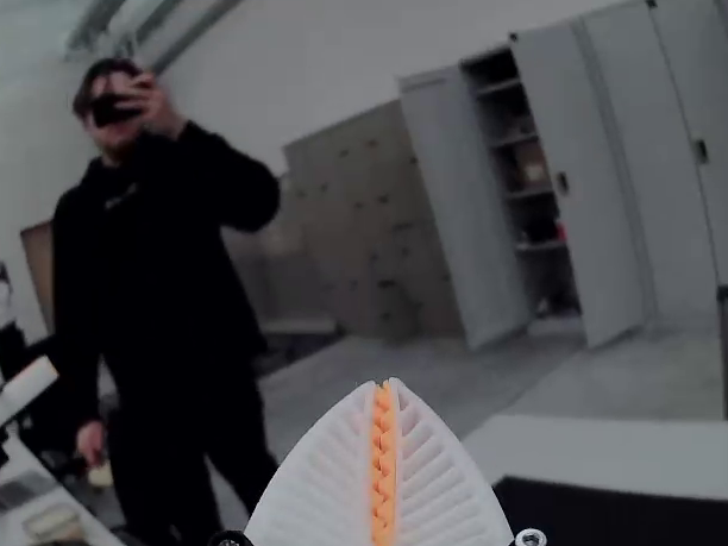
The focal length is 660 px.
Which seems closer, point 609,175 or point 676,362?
point 676,362

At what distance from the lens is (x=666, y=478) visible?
917mm

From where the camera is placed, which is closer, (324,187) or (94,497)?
(94,497)

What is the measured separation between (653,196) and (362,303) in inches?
111.64

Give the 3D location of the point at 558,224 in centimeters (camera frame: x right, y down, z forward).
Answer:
(126.0, -32.1, 411.6)

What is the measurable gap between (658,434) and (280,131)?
513.9cm

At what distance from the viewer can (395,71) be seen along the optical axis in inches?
185.24

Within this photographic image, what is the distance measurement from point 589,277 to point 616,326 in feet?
1.184

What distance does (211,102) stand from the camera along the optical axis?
243.59 inches

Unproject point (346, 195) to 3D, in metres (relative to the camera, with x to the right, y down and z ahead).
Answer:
(-0.140, -0.629, 5.349)

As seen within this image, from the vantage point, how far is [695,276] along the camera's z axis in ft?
11.049

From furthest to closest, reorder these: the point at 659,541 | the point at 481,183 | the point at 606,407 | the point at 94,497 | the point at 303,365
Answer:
the point at 303,365 → the point at 481,183 → the point at 94,497 → the point at 606,407 → the point at 659,541

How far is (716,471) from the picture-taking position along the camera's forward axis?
868 millimetres

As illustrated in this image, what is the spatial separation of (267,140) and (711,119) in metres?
4.054

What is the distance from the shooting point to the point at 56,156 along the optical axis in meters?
5.402

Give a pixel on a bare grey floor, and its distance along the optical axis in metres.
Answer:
(434, 377), 4.143 metres

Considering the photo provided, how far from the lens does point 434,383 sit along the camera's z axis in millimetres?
4054

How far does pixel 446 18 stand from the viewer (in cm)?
425.1
